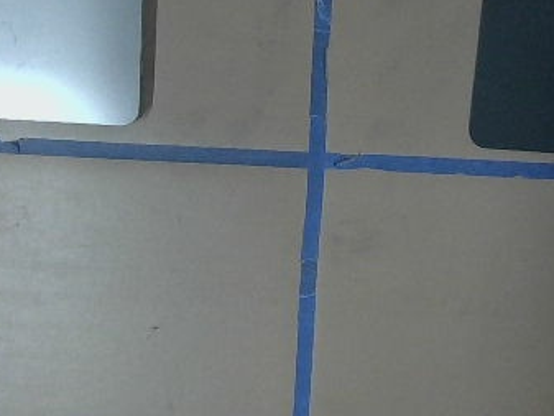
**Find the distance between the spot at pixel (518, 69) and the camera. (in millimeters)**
439

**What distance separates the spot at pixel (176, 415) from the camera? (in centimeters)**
48.1

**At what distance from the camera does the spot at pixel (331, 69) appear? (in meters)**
0.439

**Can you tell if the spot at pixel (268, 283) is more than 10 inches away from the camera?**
Yes.

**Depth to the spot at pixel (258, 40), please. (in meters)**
0.436

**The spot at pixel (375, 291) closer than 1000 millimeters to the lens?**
Yes.

